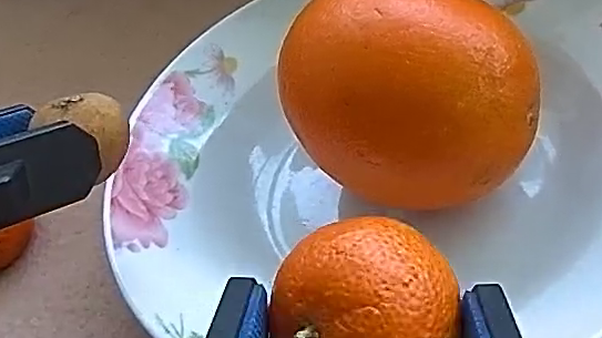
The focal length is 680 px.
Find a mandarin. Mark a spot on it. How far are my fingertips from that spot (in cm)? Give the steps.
Where the fingertips would meet: at (361, 316), depth ≈ 12.9 cm
Mandarin: at (364, 315), depth ≈ 10.5 cm
Ahead = object depth − fingertip depth = 10.5 − 12.9 = -2.4 cm
Right of the fingertips ≈ 0.0 cm
Down from the fingertips ≈ -0.7 cm
Straight-line distance = √(ahead² + right² + down²) = √((-2.4)² + 0.0² + (-0.7)²) = 2.5 cm
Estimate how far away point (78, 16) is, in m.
0.343
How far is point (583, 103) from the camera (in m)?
0.203
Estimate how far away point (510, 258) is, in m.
0.181
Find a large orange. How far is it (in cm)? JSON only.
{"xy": [409, 89], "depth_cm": 16.7}
